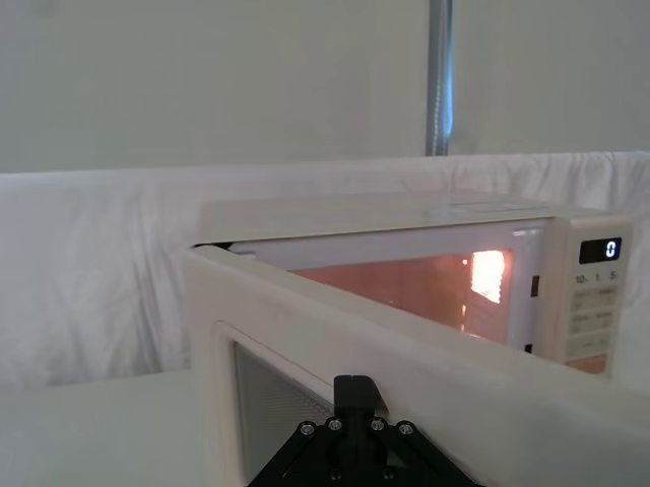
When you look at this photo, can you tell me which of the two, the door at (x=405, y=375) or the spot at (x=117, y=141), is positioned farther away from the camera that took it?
spot at (x=117, y=141)

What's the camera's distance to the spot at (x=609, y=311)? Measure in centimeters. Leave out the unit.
42.4

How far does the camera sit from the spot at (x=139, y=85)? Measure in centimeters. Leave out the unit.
80.6

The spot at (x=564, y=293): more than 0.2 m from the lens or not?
yes

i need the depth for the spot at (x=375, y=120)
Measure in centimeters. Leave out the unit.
93.2

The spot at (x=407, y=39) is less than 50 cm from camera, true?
no

